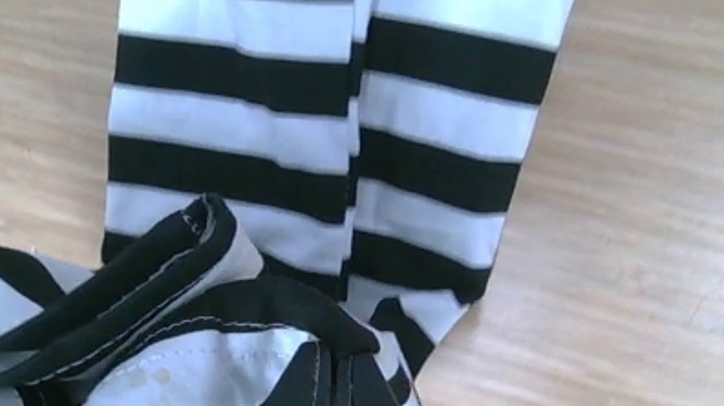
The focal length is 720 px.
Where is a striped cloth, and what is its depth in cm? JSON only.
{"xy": [348, 2], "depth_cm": 23.2}
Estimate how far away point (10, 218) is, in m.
0.317
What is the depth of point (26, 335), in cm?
13.9
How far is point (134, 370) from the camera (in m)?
0.140
